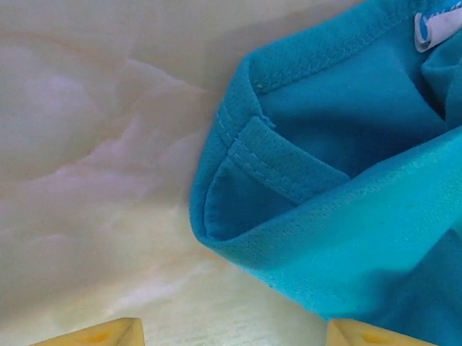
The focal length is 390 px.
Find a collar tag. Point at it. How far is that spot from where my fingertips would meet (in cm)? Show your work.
Where the fingertips would meet: pixel (234, 313), depth: about 9.5 cm
Collar tag: pixel (440, 24), depth: about 13.5 cm
Forward = object depth - fingertip depth = 13.5 - 9.5 = 4.0 cm
Right of the fingertips: about 7.4 cm
Down from the fingertips: about -8.9 cm
Straight-line distance = sqrt(forward^2 + right^2 + down^2) = sqrt(4.0^2 + 7.4^2 + (-8.9)^2) = 12.2 cm
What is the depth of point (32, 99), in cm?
9.3
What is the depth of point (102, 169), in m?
0.102
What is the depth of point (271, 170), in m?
0.110
